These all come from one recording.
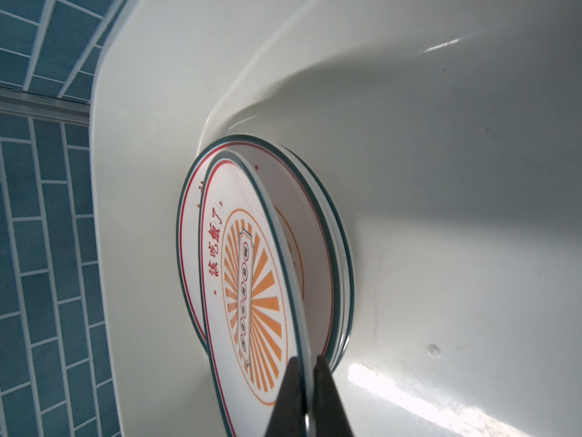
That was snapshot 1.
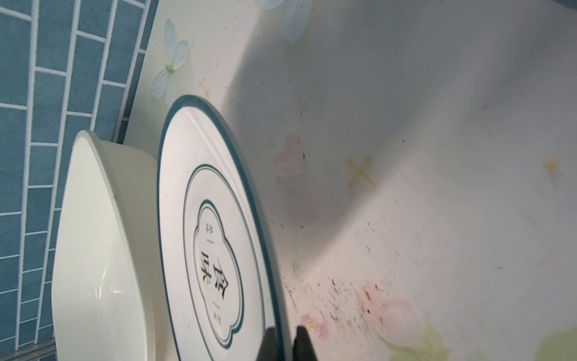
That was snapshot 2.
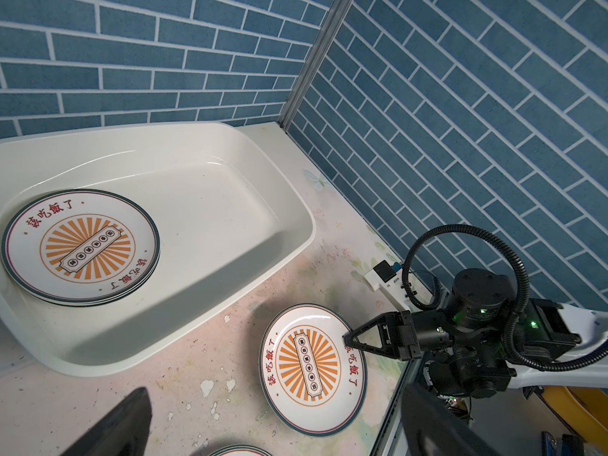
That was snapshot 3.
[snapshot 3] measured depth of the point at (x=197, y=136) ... 519 millimeters
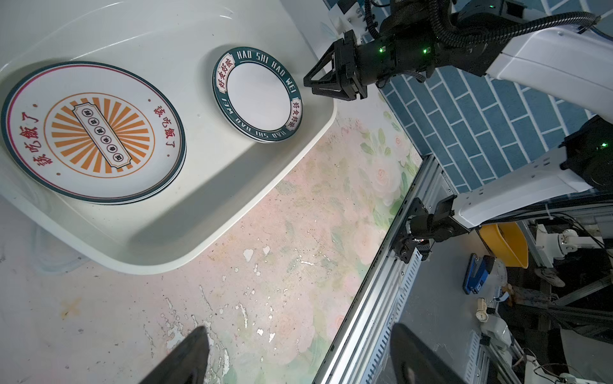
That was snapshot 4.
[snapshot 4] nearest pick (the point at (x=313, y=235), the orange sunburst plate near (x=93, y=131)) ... the orange sunburst plate near (x=93, y=131)
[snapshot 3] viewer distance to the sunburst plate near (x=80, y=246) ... 322 millimeters
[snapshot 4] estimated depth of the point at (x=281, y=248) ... 420 millimeters
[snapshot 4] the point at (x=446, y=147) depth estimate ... 735 millimeters
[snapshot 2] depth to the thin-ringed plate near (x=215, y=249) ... 153 millimeters
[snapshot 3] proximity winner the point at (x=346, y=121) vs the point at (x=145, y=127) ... the point at (x=145, y=127)
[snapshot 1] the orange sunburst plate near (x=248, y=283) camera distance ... 151 millimeters
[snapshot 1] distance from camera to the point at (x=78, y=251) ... 517 millimeters
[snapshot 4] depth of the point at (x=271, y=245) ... 411 millimeters
